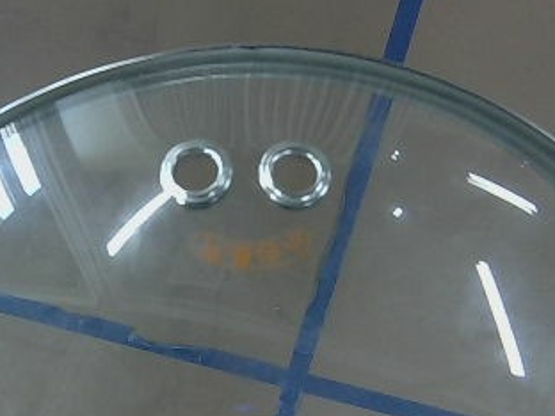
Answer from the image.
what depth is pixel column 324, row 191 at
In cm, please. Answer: About 28.7 centimeters
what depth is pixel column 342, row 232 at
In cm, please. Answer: About 32.4 centimeters
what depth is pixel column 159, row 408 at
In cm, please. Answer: About 36.9 centimeters
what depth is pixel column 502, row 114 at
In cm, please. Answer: About 20.0 centimeters
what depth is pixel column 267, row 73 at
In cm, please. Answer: About 20.3 centimeters
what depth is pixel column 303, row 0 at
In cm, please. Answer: About 37.4 centimeters
